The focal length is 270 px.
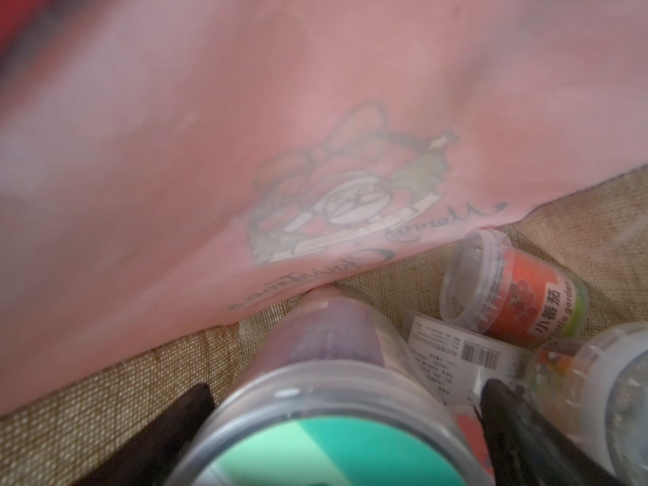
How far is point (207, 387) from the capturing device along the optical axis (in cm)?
9.7

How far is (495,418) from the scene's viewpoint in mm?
82

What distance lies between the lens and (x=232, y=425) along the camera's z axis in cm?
6.3

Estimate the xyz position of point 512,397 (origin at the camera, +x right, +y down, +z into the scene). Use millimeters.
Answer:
(58, 44, 79)

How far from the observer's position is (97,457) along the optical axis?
124 mm

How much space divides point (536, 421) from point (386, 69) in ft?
0.297

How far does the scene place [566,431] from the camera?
9.0cm

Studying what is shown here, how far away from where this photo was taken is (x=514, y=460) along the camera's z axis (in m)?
0.075

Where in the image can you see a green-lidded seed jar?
(330,379)

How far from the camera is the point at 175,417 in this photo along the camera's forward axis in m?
0.081

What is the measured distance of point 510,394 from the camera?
0.080 m

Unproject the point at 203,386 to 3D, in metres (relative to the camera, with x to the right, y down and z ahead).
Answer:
(-0.039, 0.044, 0.094)

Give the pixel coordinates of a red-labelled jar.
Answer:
(515, 294)
